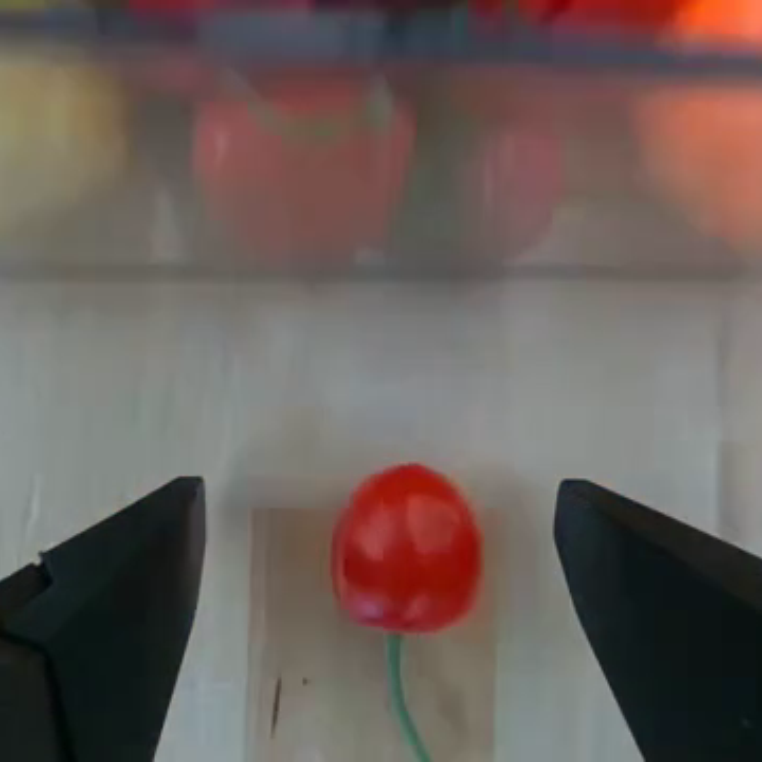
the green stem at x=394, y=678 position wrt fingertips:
0.003m to the right / 0.033m down / 0.002m back
